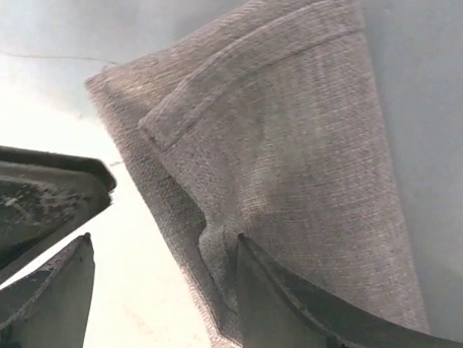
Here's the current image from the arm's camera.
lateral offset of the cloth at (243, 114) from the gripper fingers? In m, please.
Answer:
0.025 m to the right.
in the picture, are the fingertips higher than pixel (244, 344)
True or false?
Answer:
True.
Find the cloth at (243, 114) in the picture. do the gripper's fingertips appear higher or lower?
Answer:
Lower.
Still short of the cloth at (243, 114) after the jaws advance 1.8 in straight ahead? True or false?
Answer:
False.
